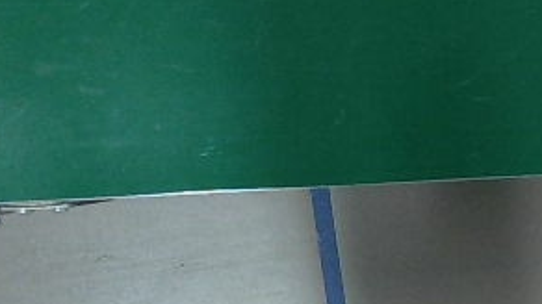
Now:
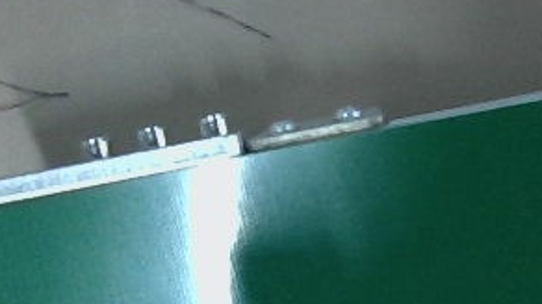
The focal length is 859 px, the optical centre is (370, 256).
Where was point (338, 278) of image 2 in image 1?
out of view
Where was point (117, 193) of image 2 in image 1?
out of view
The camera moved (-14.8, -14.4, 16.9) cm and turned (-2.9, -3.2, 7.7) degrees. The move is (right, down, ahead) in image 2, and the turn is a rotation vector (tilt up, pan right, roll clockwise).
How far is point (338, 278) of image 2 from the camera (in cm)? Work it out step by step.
Match in image 1: out of view, so can't triangulate
Estimated depth ≈ 20.5 cm
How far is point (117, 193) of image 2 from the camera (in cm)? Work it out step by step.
Match in image 1: out of view, so can't triangulate
Estimated depth ≈ 20.0 cm
